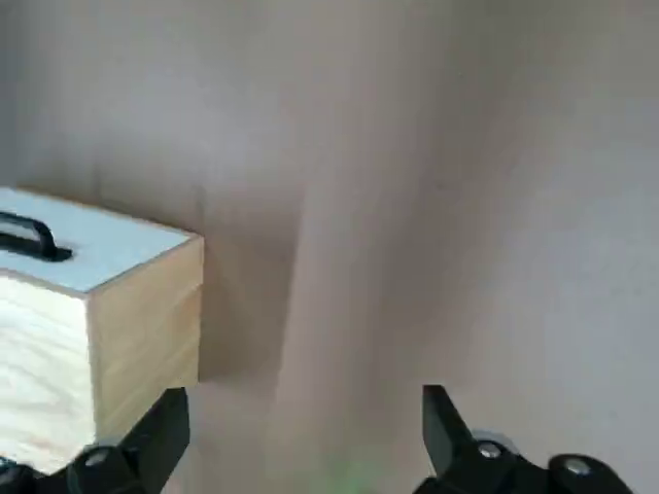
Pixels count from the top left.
Input: relative position of the dark handle wrt fingertips in gripper coords
Output: 0.298 metres left, then 0.023 metres up, then 0.267 metres forward.
